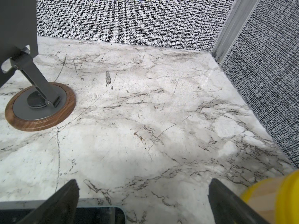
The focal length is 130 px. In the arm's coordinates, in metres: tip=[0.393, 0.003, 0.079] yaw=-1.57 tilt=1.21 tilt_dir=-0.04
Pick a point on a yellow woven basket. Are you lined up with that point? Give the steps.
Yellow woven basket: at (295, 198)
Spot straight below the gripper: (134, 205)
Error right in the picture ~ 0.126 m
Error up in the picture ~ -0.004 m
Picture right, in the arm's axes = (cos(yaw), sin(yaw)) = (cos(-1.57), sin(-1.57)) = (0.001, -1.000)
Picture up, in the arm's axes = (-sin(yaw), cos(yaw)) = (1.000, 0.001)
Move = error right * picture right + error up * picture up = 0.126 * (0.001, -1.000) + (-0.004) * (1.000, 0.001) = (-0.004, -0.126) m
New position = tip + move = (0.393, 0.003) + (-0.004, -0.126) = (0.389, -0.123) m
Distance to move = sqrt((-0.004)**2 + (-0.126)**2) = 0.126 m
Lined up (within 0.02 m)? 0.126 >= 0.02, so no
